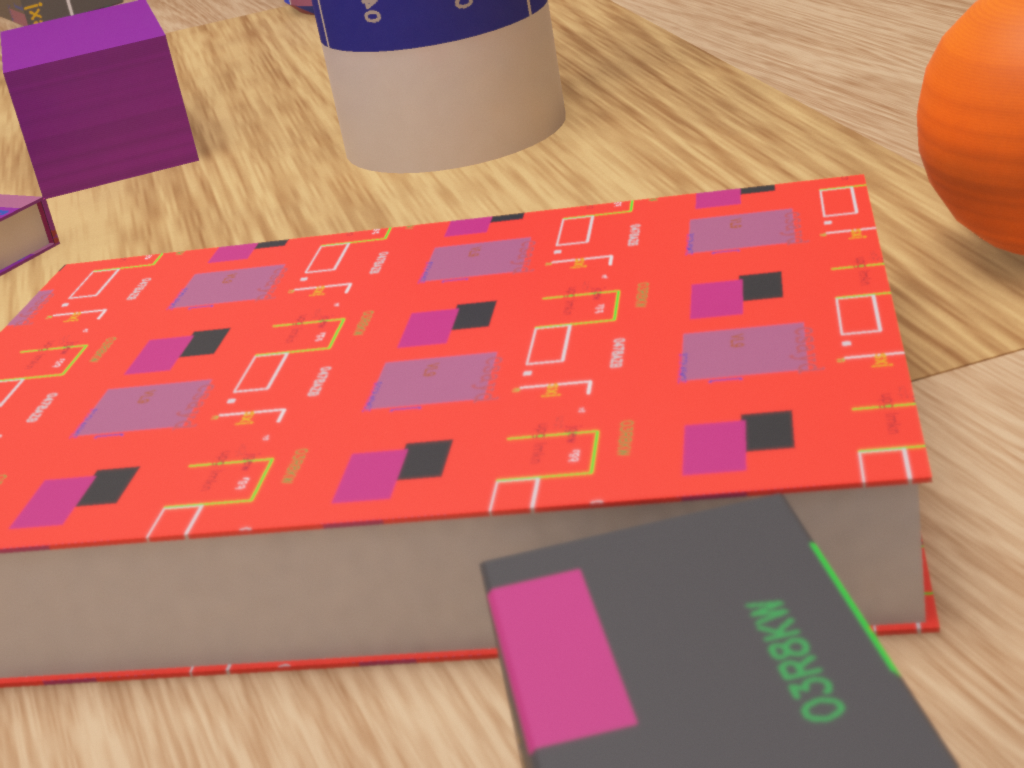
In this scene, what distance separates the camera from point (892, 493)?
23.7 cm

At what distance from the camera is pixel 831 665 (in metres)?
0.185

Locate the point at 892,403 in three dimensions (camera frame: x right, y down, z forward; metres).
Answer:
(0.063, 0.003, 0.255)

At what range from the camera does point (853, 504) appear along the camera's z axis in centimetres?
23.9

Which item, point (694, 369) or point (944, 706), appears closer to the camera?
point (944, 706)

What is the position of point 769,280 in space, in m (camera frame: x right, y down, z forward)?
(0.051, -0.020, 0.306)

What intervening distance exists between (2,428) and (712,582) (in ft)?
0.531

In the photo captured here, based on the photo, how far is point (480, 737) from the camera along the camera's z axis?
0.242 m

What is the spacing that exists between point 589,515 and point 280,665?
0.204 feet

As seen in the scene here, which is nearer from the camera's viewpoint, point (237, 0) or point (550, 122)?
point (550, 122)

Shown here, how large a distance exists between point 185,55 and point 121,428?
442mm

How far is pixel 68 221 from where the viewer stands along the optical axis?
1.678ft

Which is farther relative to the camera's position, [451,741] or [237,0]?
[237,0]

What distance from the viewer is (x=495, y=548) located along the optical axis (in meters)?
0.251

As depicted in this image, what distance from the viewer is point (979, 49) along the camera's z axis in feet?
1.096

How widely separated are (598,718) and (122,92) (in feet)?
1.318

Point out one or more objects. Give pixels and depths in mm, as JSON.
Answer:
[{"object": "block", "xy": [96, 98], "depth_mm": 530}]

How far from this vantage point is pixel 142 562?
26.1 centimetres
